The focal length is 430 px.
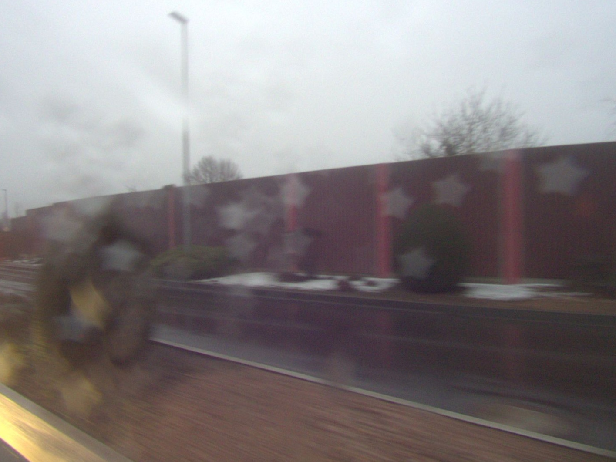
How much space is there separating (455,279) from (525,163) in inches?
122

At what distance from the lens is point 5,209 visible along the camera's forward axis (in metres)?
56.9

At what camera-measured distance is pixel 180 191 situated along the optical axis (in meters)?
16.3

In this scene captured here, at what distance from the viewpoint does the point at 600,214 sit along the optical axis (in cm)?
954

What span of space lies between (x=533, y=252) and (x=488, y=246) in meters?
0.89

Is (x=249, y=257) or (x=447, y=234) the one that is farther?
(x=249, y=257)

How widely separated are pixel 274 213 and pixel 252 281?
9.73 ft

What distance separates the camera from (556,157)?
975 cm

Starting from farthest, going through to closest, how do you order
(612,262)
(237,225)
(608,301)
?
(237,225) > (612,262) > (608,301)

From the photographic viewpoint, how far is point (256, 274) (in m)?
12.7

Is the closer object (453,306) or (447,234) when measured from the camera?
(453,306)

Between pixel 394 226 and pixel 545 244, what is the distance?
130 inches

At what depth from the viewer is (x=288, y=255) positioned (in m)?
11.6

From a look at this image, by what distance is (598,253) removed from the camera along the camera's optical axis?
8.84m

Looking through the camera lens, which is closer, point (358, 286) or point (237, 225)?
point (358, 286)

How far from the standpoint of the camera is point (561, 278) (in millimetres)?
9789

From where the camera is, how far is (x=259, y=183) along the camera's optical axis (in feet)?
45.7

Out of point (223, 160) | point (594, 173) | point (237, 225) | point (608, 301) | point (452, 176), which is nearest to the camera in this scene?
point (608, 301)

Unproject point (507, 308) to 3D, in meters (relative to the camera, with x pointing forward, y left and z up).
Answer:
(7.74, -3.36, -1.28)

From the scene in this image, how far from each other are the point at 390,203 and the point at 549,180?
3.45 meters

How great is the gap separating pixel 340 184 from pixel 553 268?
5.38m

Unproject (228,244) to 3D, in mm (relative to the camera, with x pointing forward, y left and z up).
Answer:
(14861, 2754, -437)

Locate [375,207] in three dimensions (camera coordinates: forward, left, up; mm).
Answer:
(11751, -1764, 600)
